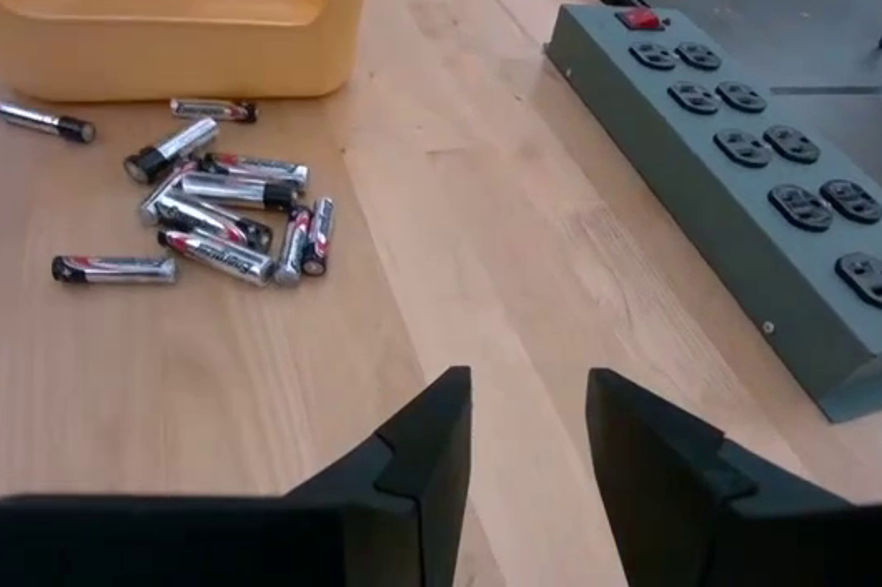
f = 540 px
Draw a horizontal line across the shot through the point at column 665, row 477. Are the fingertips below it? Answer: No.
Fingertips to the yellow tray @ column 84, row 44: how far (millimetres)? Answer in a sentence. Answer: The distance separating the yellow tray from the fingertips is 282 mm.
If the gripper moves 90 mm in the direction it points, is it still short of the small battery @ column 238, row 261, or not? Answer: Yes.
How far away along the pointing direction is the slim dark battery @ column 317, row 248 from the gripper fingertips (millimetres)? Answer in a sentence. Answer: Counting only the direction the gripper points, the slim dark battery @ column 317, row 248 is ahead of the jaw tips by 134 mm.
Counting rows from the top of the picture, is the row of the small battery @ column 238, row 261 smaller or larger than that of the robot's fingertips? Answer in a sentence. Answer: The row number is smaller for the small battery @ column 238, row 261.
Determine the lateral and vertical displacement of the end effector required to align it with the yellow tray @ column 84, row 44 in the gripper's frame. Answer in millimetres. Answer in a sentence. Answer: Aligning the claw with the yellow tray @ column 84, row 44 in the gripper frame takes 200 mm left and 77 mm up.
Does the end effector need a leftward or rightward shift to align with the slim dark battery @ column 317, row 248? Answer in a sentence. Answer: Relative to the end effector, the slim dark battery @ column 317, row 248 falls on the left.
